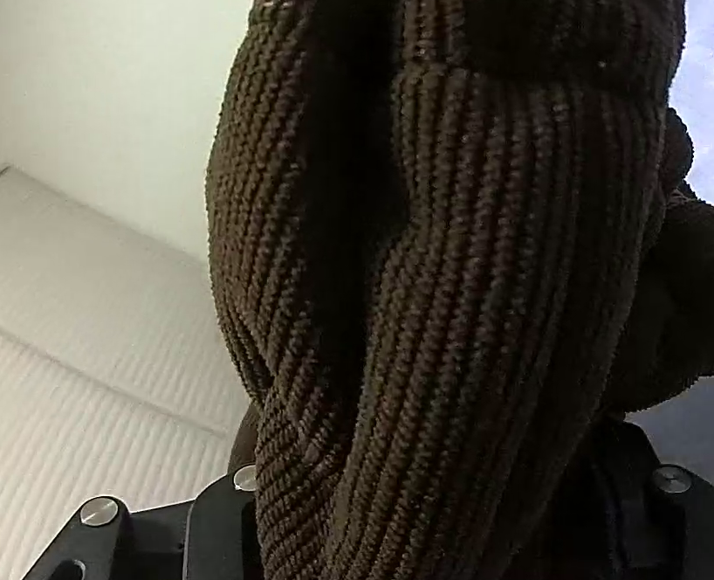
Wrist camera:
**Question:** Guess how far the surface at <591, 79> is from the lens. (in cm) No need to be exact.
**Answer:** Close to 5 cm.

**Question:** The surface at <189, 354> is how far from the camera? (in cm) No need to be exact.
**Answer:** I'd estimate 212 cm.

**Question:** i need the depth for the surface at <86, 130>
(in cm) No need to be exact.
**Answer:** It's roughly 230 cm from the lens.

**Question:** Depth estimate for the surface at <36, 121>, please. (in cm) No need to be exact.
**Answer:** Approximately 230 cm.

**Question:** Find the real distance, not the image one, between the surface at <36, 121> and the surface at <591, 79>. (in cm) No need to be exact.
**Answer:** About 294 cm apart.

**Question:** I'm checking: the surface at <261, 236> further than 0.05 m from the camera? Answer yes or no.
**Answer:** yes

